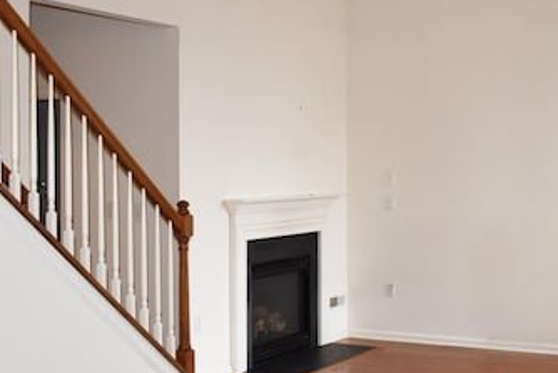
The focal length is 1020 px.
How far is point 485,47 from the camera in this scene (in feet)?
26.7

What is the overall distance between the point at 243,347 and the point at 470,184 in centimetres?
233

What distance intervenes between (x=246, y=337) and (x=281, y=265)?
2.50 feet

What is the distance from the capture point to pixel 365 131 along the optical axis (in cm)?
868

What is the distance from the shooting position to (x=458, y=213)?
827cm

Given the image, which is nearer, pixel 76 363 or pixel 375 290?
pixel 76 363

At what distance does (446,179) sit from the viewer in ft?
27.3

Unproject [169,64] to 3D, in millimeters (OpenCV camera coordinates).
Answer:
(-708, -793, 6751)

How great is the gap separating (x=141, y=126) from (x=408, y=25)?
2.72m

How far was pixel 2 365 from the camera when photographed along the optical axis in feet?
13.4

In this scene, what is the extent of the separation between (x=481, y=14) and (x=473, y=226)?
67.3 inches

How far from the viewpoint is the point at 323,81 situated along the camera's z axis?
8.39 m

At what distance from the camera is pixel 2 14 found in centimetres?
412

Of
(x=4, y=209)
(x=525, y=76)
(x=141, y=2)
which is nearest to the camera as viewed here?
(x=4, y=209)

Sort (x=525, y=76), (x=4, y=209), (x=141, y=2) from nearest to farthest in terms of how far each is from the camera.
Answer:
1. (x=4, y=209)
2. (x=141, y=2)
3. (x=525, y=76)

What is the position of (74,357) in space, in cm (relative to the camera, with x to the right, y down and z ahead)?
(-87, 73, 444)

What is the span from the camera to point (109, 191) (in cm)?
688

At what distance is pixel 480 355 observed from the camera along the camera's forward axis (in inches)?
308

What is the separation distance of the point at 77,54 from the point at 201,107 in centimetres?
96

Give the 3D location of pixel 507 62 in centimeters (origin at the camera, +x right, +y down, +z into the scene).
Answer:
(181, -99, 804)

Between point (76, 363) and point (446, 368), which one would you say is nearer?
point (76, 363)

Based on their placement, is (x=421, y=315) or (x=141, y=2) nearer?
(x=141, y=2)

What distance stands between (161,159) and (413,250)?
2635 mm
